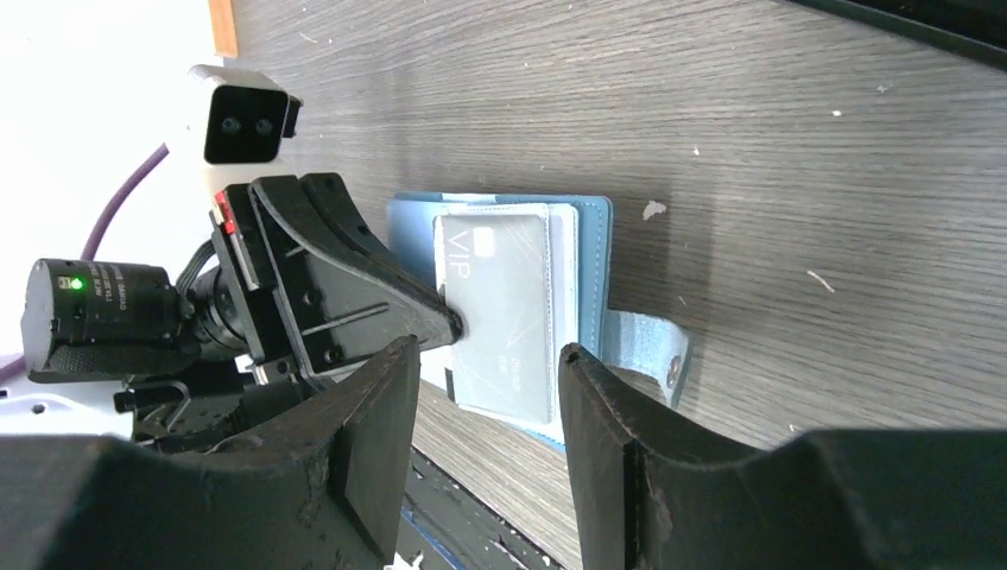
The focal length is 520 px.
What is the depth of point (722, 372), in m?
0.189
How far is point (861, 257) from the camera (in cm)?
15.1
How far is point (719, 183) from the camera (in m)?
0.180
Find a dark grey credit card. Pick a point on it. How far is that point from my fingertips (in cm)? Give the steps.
Where the fingertips would meet: at (486, 354), depth ≈ 14.9 cm
Dark grey credit card: at (491, 248), depth ≈ 20.3 cm
Forward = object depth − fingertip depth = 20.3 − 14.9 = 5.4 cm
Right of the fingertips ≈ 0.1 cm
Down from the fingertips ≈ -3.5 cm
Straight-line distance = √(forward² + right² + down²) = √(5.4² + 0.1² + (-3.5)²) = 6.4 cm
